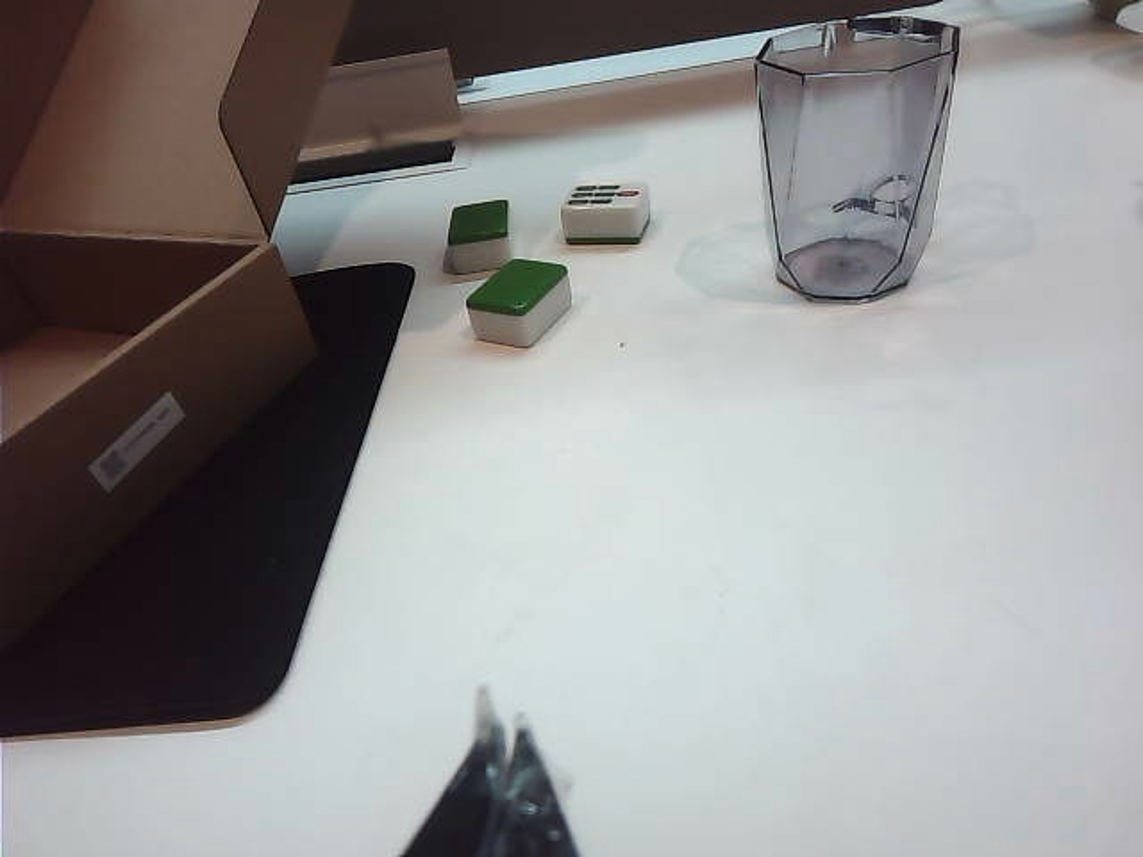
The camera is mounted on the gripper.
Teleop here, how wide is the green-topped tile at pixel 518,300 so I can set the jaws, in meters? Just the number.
0.053
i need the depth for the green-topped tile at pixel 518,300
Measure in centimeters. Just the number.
37.3
